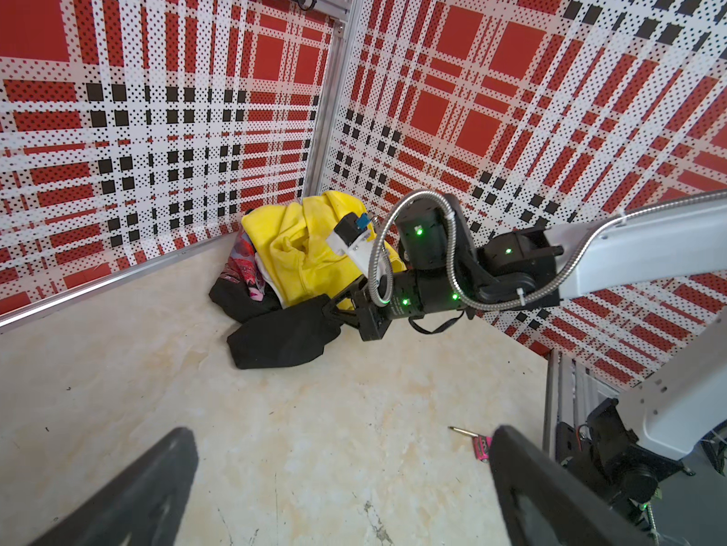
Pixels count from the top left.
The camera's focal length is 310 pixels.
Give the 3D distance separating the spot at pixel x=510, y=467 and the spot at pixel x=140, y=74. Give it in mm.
Around 592mm.
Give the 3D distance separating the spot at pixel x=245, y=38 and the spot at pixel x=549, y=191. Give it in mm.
Around 641mm.
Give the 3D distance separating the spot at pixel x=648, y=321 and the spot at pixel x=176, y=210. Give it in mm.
Around 975mm.
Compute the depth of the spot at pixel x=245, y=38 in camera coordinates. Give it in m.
The spot at pixel x=245, y=38 sits about 0.526m away.
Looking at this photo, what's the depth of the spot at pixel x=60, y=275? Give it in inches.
Roughly 18.4in.
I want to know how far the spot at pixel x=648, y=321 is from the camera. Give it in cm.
The camera is 65.4cm from the spot at pixel x=648, y=321.
